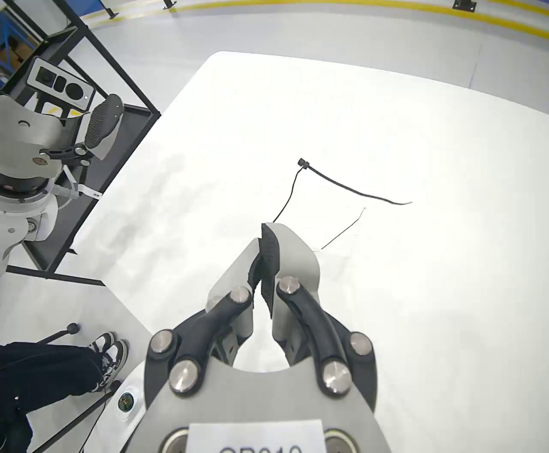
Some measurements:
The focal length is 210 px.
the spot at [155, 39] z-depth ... 1.926 m
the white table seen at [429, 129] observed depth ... 0.307 m
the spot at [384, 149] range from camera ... 0.316 m
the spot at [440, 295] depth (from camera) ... 0.235 m
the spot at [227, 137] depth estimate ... 0.412 m
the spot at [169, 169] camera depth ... 0.422 m
